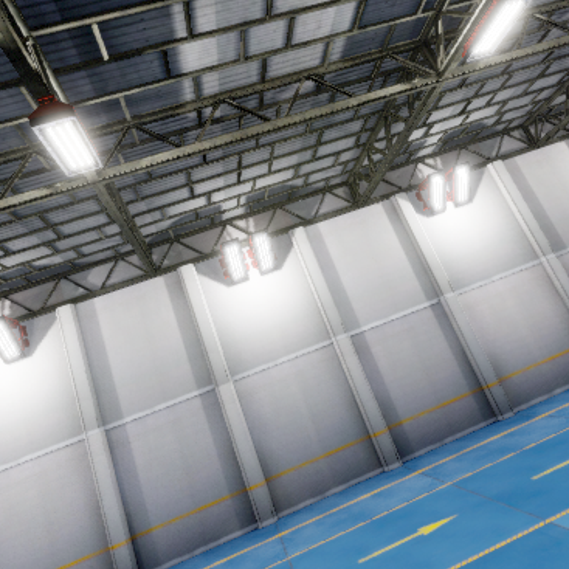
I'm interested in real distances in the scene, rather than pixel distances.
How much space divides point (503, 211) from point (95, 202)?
46.4ft

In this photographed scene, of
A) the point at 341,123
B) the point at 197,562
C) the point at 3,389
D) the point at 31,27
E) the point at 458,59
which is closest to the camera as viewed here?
the point at 31,27

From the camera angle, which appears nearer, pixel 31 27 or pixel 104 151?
pixel 31 27

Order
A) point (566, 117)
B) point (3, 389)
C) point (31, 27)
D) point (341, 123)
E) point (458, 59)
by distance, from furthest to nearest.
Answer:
point (566, 117) → point (3, 389) → point (341, 123) → point (458, 59) → point (31, 27)

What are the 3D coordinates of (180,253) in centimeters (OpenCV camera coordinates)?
(-355, -115, 1682)

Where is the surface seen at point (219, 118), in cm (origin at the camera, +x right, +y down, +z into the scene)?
(-147, -377, 1071)

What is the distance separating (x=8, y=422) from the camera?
598 inches

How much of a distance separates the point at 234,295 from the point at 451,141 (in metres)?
9.85

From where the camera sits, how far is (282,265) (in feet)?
55.8

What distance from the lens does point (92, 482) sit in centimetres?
1509

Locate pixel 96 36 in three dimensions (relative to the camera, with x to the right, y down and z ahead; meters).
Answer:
(-2.88, -3.82, 7.07)

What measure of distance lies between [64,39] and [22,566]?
1405 centimetres

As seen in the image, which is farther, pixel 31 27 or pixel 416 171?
pixel 416 171

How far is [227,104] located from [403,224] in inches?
368

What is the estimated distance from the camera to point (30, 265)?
14.8 metres

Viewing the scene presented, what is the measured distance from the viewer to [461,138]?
18193 mm

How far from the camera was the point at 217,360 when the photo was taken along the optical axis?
52.2 ft

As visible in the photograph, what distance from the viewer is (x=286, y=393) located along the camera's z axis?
16146 millimetres

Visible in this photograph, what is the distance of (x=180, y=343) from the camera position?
636 inches

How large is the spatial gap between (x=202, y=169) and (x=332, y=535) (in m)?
9.21

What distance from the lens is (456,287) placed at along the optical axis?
57.2 ft

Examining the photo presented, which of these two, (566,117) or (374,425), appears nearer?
(374,425)

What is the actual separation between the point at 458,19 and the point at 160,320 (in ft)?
39.4
